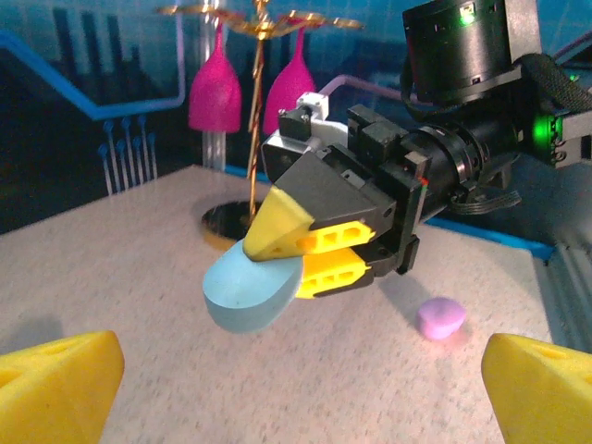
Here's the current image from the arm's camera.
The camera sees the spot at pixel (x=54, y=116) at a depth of 21.1 inches.
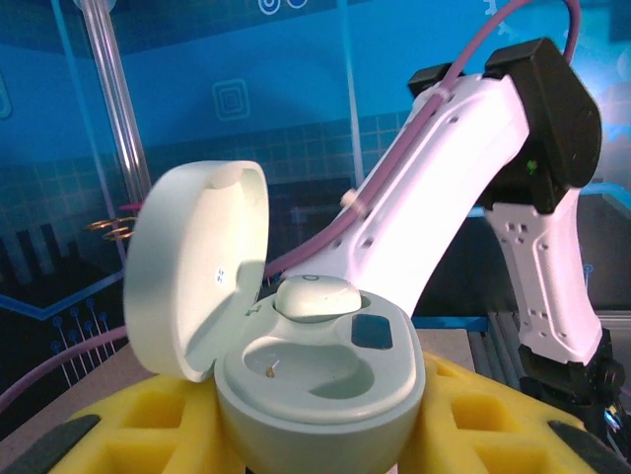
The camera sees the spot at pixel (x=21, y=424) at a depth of 24.2 inches.
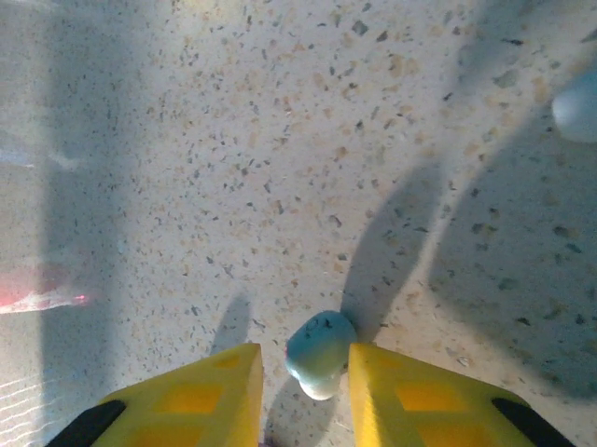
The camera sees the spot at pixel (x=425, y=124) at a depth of 3.4 inches.
